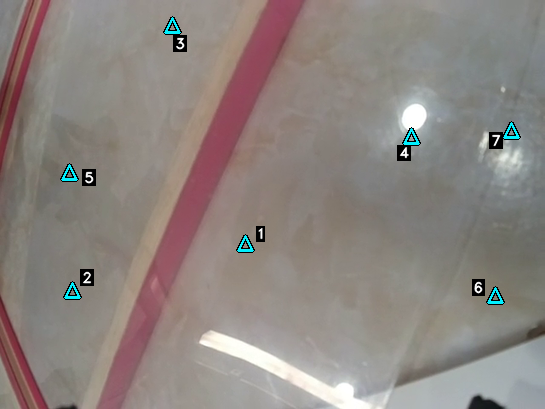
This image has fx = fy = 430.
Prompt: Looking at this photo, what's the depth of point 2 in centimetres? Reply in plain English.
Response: In camera coordinates, point 2 has a depth of 30.1 cm.

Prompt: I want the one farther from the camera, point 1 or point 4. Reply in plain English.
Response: In terms of distance to the camera, between point 1 and point 4 the larger belongs to point 1.

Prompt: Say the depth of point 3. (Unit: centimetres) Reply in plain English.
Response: The picture puts point 3 at a depth of 23.8 cm.

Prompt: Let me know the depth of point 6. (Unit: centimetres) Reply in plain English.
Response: By my estimate, point 6 is 12.6 cm from the camera.

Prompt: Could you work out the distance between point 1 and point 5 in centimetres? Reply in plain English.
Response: A straight line from point 1 to point 5 would be 18.6 cm long.

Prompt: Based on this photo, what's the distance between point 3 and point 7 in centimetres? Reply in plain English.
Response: The distance separating point 3 and point 7 is roughly 19.2 cm.

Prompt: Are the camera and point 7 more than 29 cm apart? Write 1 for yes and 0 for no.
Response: 0

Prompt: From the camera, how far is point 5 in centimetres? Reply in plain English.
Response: From the viewpoint of this photo, point 5 is 31.0 cm away.

